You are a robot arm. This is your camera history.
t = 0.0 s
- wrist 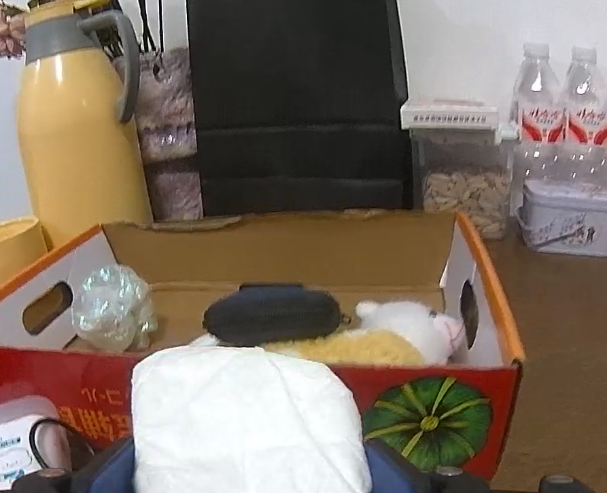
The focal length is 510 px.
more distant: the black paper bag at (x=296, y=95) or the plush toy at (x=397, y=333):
black paper bag
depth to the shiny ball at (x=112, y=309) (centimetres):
33.5
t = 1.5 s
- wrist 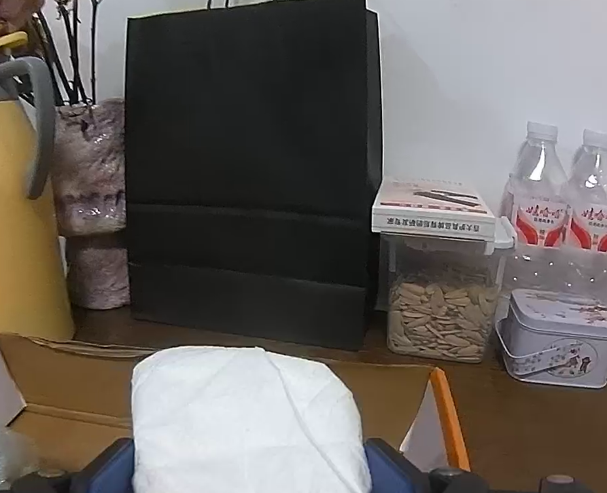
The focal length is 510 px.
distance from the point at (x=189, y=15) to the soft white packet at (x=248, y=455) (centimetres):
44.5
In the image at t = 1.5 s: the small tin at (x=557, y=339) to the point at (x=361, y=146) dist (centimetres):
23.7
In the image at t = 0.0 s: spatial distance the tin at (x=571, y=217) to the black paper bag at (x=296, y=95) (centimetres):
32.9
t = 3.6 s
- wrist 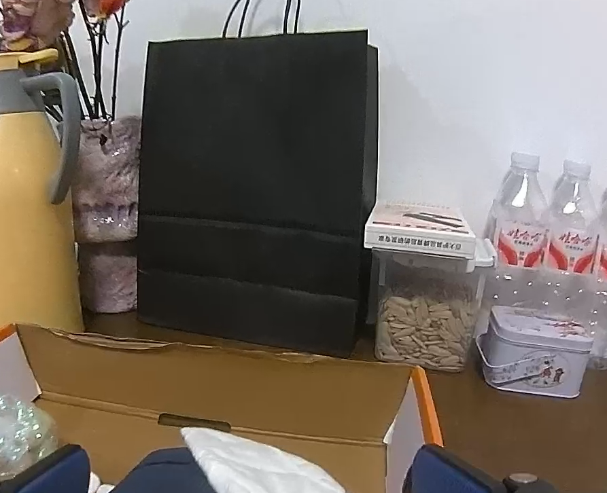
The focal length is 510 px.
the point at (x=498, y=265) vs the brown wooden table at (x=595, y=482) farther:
point at (x=498, y=265)
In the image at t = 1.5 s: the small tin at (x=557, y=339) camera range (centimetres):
40.1
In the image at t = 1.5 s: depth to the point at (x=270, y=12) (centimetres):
42.7
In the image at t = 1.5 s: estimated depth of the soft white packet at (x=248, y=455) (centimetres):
12.2
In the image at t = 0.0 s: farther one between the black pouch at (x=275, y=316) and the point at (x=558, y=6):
point at (x=558, y=6)
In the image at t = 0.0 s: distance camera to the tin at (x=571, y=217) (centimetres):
48.6
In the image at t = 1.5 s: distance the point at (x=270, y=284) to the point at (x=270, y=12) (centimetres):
25.7
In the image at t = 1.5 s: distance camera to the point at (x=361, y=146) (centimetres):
42.2
